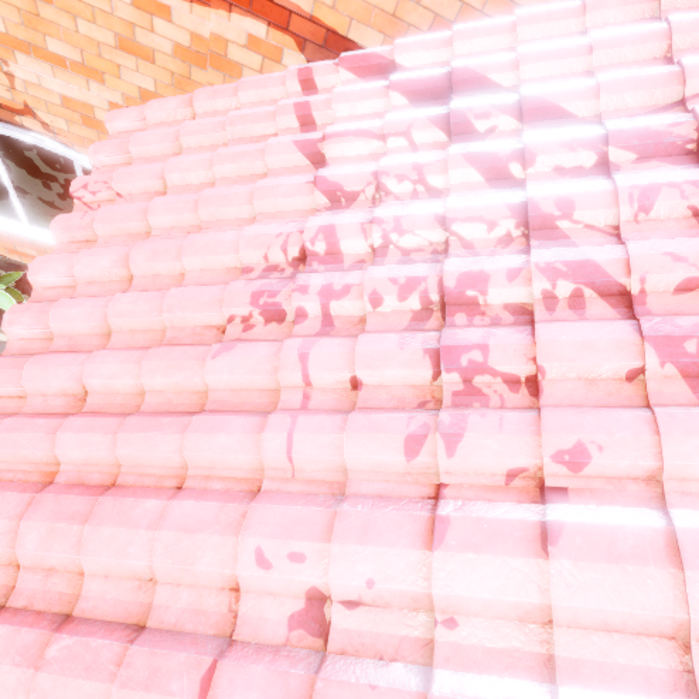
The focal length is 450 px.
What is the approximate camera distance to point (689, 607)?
4.01 feet

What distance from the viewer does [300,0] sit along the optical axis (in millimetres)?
3138

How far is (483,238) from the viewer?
2.21 meters

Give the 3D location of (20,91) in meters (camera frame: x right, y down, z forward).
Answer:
(-2.65, -2.07, 4.03)

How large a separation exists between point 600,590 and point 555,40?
2997mm

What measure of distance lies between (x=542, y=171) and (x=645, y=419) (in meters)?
1.36

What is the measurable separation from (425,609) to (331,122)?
2.87m

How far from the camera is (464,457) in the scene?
5.44ft

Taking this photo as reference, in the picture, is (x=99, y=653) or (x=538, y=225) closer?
(x=99, y=653)

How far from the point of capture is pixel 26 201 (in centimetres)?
525

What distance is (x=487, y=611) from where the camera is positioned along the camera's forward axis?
1.42 m

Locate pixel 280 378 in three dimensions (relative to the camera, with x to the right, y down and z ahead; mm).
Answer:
(-312, 142, 2124)

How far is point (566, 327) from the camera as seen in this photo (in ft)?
5.83

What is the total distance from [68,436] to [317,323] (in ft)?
4.46

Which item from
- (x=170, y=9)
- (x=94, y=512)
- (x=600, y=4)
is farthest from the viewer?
(x=170, y=9)

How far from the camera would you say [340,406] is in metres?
2.02

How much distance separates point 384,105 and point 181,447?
2.36m

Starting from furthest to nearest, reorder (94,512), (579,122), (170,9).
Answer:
(170,9)
(579,122)
(94,512)

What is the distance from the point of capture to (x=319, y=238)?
97.2 inches

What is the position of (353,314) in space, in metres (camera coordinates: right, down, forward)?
(0.02, -0.16, 2.24)

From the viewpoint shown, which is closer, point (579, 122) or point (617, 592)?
point (617, 592)

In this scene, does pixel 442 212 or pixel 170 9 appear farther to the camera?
pixel 170 9

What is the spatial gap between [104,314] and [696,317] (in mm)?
2940
